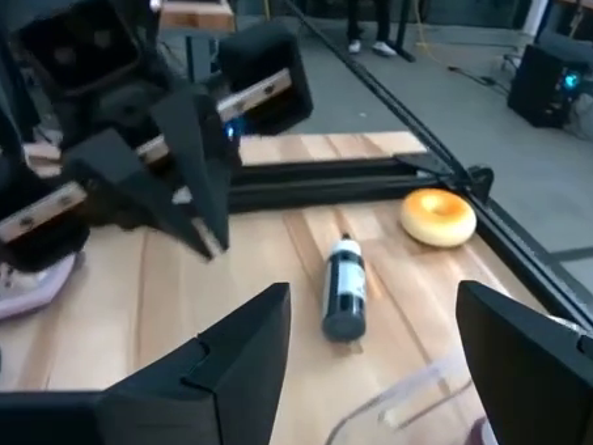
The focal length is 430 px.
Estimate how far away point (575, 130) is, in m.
3.188
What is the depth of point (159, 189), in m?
0.201
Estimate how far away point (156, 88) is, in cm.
22.0
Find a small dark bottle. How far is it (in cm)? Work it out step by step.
Pixel: (344, 288)
Edge pixels: (325, 287), (365, 287)
Apparent size = 365 − 325 = 40 px
Real size ≈ 3.3 cm
Depth = focal length × real size ÷ apparent size = 430 × 3.3 ÷ 40 = 35.5 cm
